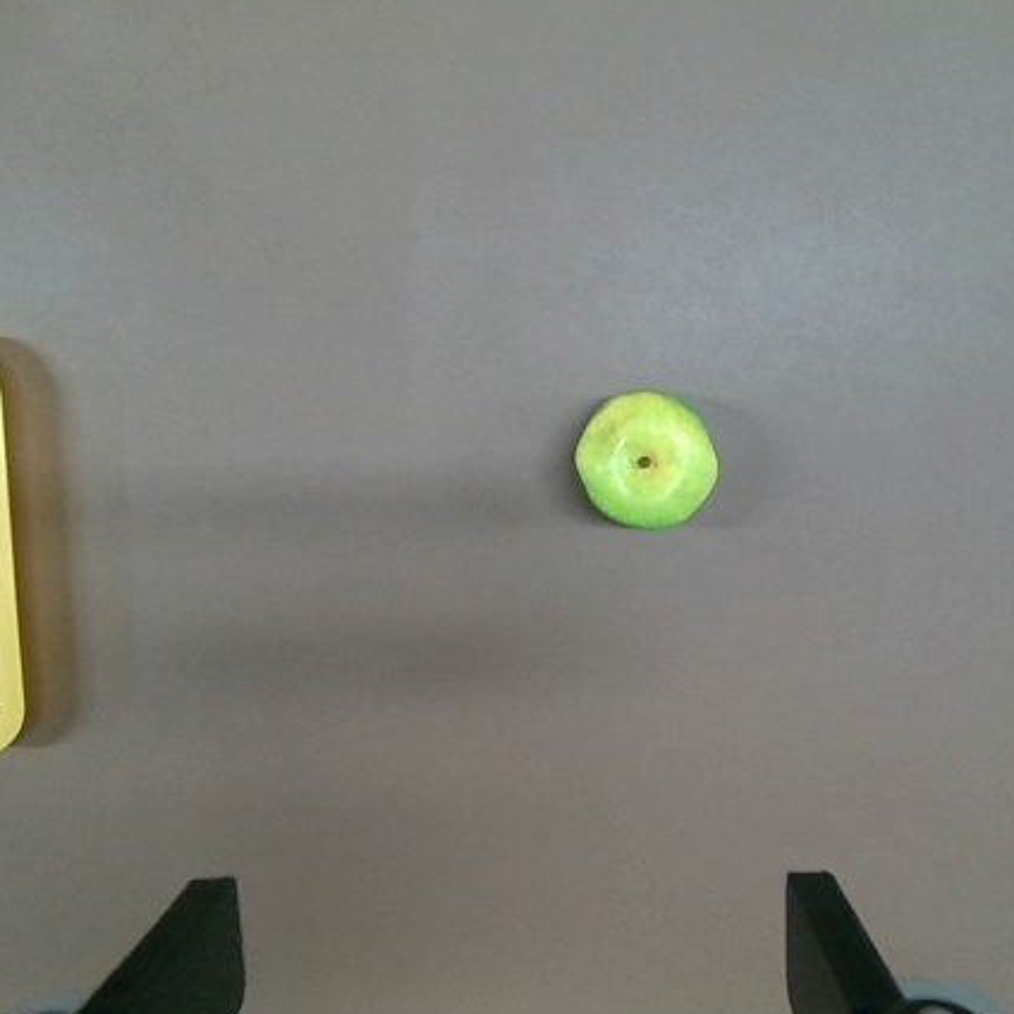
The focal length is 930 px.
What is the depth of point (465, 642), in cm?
58.6
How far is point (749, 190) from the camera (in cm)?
52.5
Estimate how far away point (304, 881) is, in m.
0.625
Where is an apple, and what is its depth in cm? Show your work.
Location: (646, 460)
Endpoints: (575, 459), (716, 459)
Size in pixels = 716 − 575 = 141 px
Physical size ≈ 7.7 cm
Depth = focal length × physical size ÷ size in pixels = 930 × 7.7 ÷ 141 = 50.8 cm
